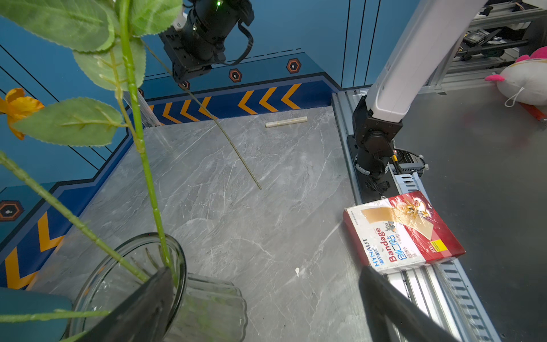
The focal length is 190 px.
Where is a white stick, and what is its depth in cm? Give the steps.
Pixel: (297, 120)
Opposite edges: (265, 125), (307, 118)
Span in the image = √((307 − 265)² + (125 − 118)²) = 43 px
True span ≈ 13.2 cm
Distance from the camera = focal length × true span / span in the image = 190 × 13.2 / 43 = 58.3 cm
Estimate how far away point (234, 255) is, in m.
0.38
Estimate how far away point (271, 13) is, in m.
0.52
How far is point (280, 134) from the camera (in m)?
0.58
